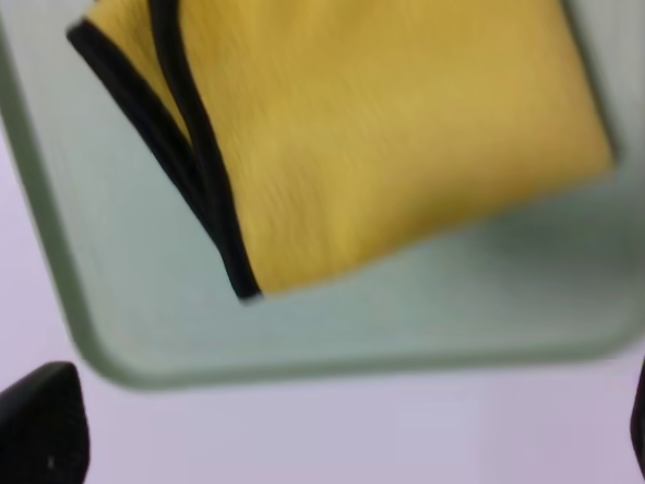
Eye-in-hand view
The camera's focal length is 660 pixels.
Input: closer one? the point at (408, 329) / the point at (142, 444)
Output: point at (408, 329)
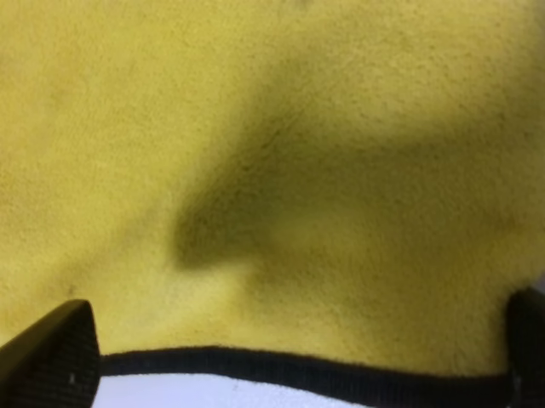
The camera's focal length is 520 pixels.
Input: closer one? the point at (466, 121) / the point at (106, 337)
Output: point at (466, 121)
